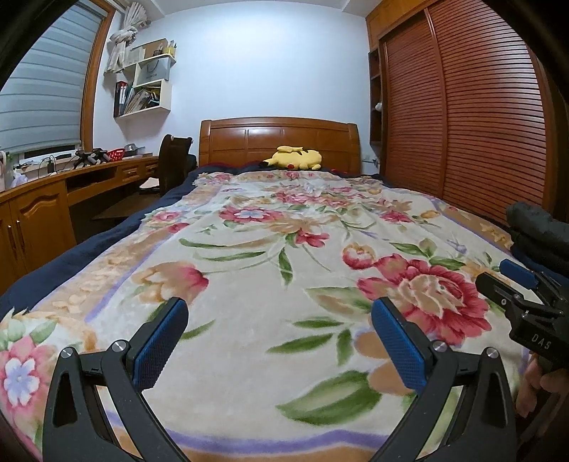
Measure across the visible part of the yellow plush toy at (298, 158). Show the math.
Physical size ≈ 36.8 cm
Edge pixels: (272, 156), (321, 160)
Apparent size = sqrt((321 - 272)^2 + (160 - 156)^2) = 49 px
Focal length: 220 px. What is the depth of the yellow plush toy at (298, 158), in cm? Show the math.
Distance = focal length * physical size / apparent size = 220 * 36.8 / 49 = 165.2 cm
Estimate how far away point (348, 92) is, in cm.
163.1
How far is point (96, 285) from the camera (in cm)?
29.2
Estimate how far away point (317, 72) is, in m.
1.55
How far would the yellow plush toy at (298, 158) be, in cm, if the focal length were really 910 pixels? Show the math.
Distance = focal length * physical size / apparent size = 910 * 36.8 / 49 = 683.4 cm
